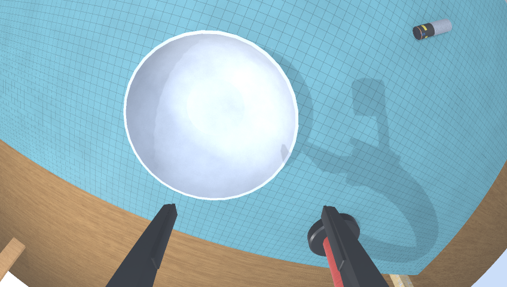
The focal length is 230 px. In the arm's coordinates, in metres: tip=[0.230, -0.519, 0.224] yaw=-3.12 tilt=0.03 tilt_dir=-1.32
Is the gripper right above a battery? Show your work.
Battery: pixel (431, 28)
Spot straight below the gripper: (251, 104)
Gap right in the image: about 0.228 m
Gap up in the image: about 0.121 m
Image right, in the arm's axes = (cos(yaw), sin(yaw)) = (cos(-3.12), sin(-3.12)) = (-1.000, -0.022)
Image up, in the arm's axes = (-sin(yaw), cos(yaw)) = (0.022, -1.000)
Move = gap right * image right + gap up * image up = 0.228 * (-1.000, -0.022) + 0.121 * (0.022, -1.000) = (-0.225, -0.126) m
Target = tip + move = (0.230, -0.519) + (-0.225, -0.126) = (0.005, -0.645) m
Length of the move = sqrt((-0.225)^2 + (-0.126)^2) = 0.258 m
Lined up (within 0.02 m)? 0.258 >= 0.02, so no
